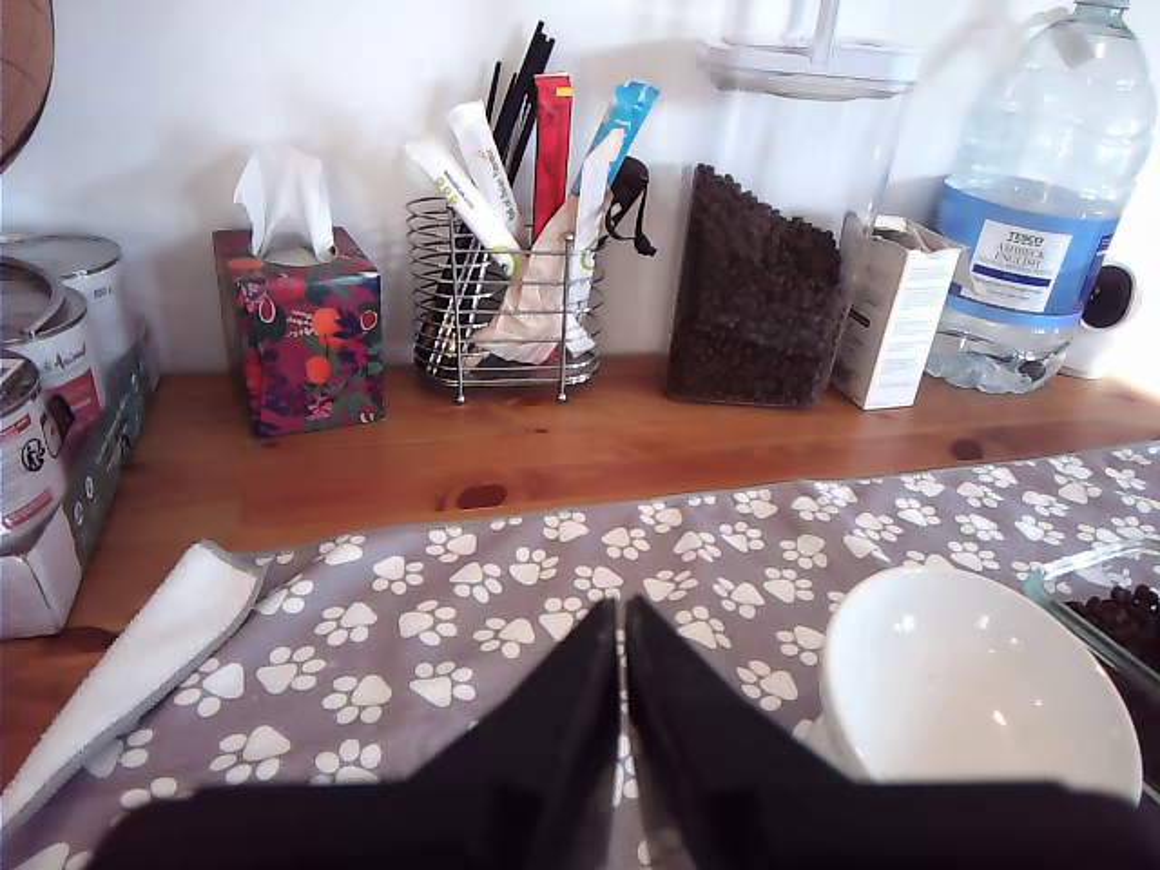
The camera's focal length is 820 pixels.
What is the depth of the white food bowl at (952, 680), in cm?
36.0
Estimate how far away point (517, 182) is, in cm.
62.4
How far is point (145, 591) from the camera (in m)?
0.455
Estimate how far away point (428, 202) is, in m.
0.655
